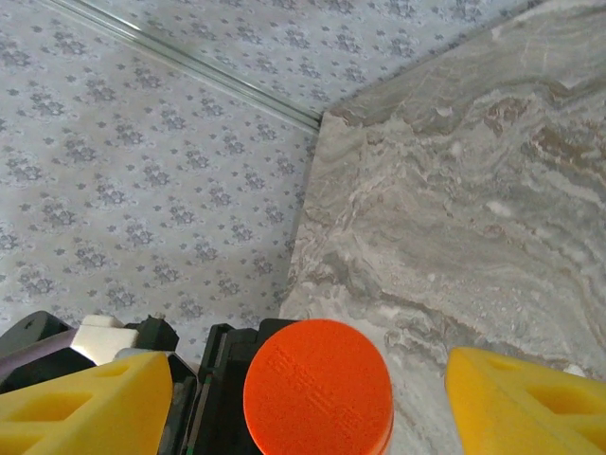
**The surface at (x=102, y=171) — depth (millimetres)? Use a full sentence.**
The camera is separated from the surface at (x=102, y=171) by 653 millimetres.

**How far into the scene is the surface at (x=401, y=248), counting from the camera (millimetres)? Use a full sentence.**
The distance from the camera to the surface at (x=401, y=248) is 522 millimetres.

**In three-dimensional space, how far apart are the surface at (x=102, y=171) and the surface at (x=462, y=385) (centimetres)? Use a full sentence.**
The surface at (x=462, y=385) lies at a distance from the surface at (x=102, y=171) of about 70.5 centimetres.

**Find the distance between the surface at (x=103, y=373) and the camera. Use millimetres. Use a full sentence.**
In this image, the depth of the surface at (x=103, y=373) is roughly 78 millimetres.

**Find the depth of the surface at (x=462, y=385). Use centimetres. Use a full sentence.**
The surface at (x=462, y=385) sits 8.5 centimetres from the camera.

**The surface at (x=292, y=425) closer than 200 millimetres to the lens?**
Yes

